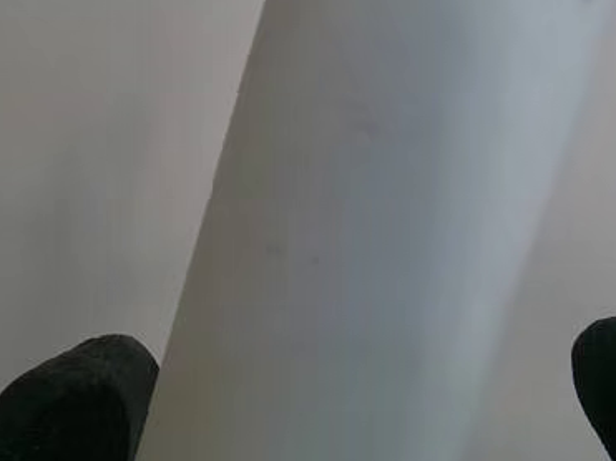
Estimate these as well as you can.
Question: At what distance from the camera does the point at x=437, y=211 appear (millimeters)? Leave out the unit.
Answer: 62

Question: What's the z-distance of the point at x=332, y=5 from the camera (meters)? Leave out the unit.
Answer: 0.063

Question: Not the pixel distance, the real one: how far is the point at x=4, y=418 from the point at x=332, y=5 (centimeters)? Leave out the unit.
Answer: 5.2

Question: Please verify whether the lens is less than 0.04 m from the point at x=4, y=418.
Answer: No.

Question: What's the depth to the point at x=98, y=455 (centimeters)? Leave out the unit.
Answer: 7.2

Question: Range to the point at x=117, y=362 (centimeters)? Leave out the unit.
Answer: 8.1

